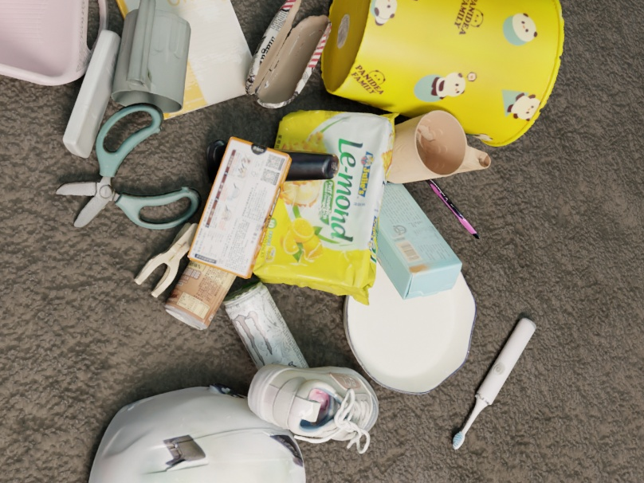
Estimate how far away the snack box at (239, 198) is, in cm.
85.6
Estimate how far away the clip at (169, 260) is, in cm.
87.8
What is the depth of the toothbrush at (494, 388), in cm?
106.1
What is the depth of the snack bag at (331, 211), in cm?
92.7
